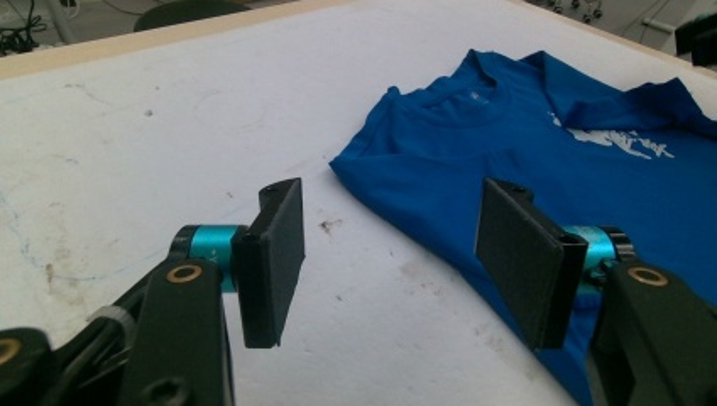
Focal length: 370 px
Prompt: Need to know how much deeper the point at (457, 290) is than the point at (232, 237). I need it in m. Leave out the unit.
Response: 0.104

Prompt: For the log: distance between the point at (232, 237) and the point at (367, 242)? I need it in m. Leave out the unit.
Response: 0.123

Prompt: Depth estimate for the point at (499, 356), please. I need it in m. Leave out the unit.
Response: 0.163

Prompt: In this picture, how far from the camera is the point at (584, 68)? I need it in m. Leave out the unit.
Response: 0.398

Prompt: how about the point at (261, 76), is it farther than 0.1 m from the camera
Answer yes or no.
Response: Yes

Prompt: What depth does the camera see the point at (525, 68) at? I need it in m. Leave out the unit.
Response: 0.357

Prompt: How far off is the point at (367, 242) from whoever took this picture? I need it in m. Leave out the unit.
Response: 0.198

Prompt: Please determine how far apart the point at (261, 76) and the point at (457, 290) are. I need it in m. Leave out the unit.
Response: 0.232

